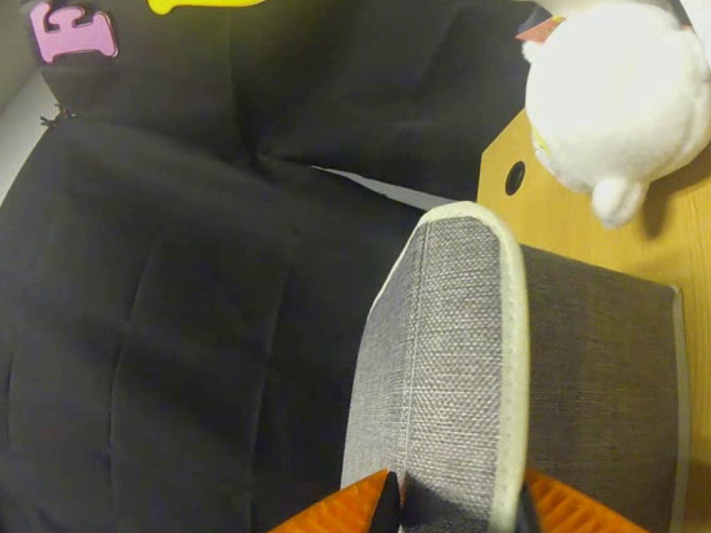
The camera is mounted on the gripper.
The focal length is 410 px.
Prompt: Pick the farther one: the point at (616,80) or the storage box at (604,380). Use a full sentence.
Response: When the point at (616,80) and the storage box at (604,380) are compared by camera distance, the farther is the point at (616,80).

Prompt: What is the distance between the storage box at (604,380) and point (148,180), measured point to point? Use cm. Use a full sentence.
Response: The segment joining the storage box at (604,380) and point (148,180) has a length of 116.1 cm.

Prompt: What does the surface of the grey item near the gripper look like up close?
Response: It has a coarse woven texture with flecks of lighter and darker grey.

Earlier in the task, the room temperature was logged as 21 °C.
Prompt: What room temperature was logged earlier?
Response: 21 °C

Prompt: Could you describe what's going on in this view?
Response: Orange gripper fingers are at the edge of a grey fabric item with pale trim, which sits beside a wooden surface. A fluffy white plush toy rests on the wood, and dark cloth covers much of the background. A pink letter and part of a yellow piece show along the top.

